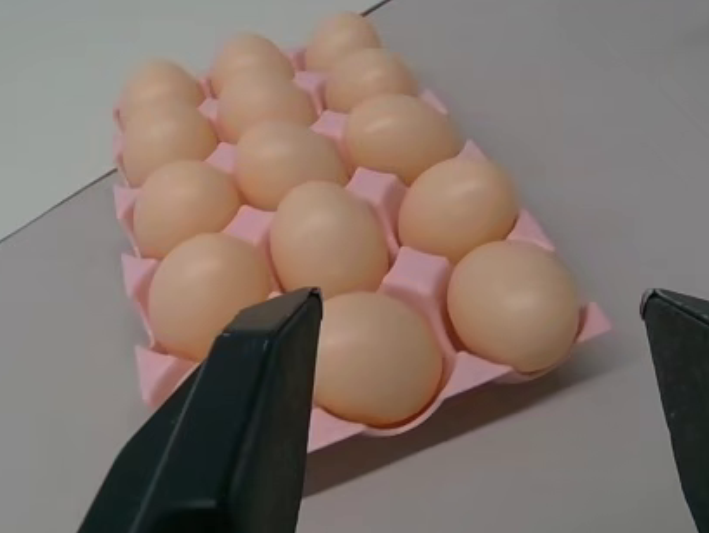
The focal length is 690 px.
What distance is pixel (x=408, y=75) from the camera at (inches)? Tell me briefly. The distance from the camera to pixel (x=408, y=75) is 11.4 inches.
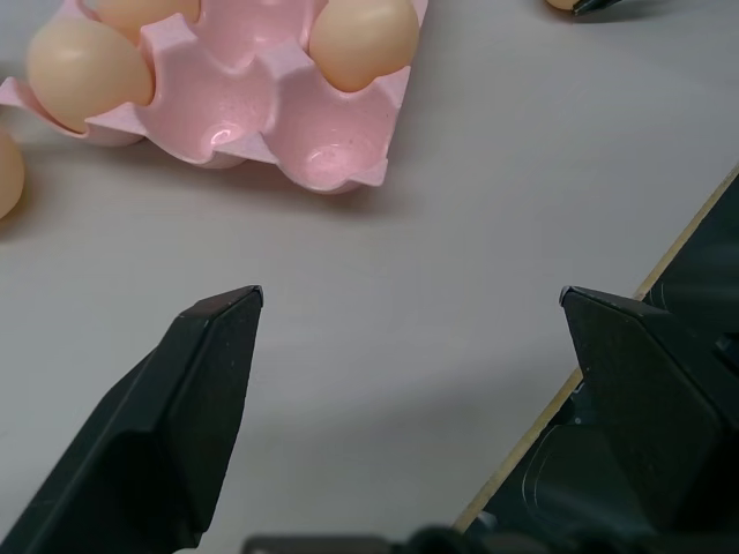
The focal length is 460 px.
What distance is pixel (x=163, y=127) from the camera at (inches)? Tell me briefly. The distance from the camera to pixel (x=163, y=127) is 6.3 inches.
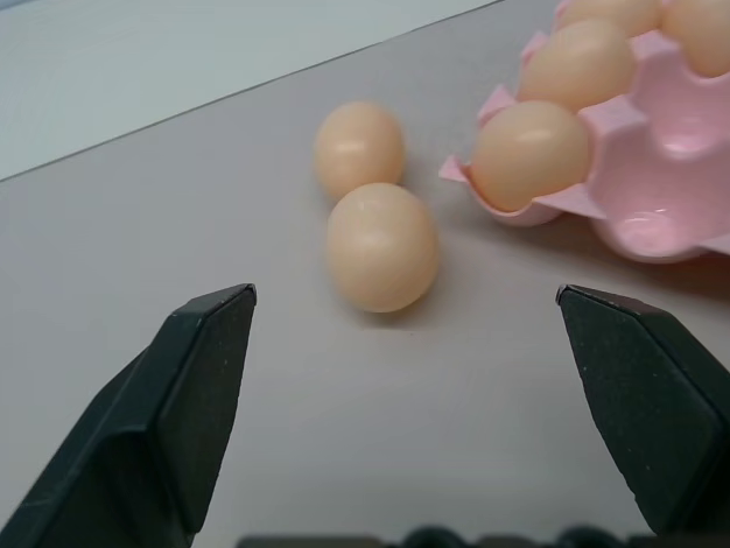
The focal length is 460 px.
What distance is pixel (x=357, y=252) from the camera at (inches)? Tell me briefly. The distance from the camera to pixel (x=357, y=252) is 5.3 inches.
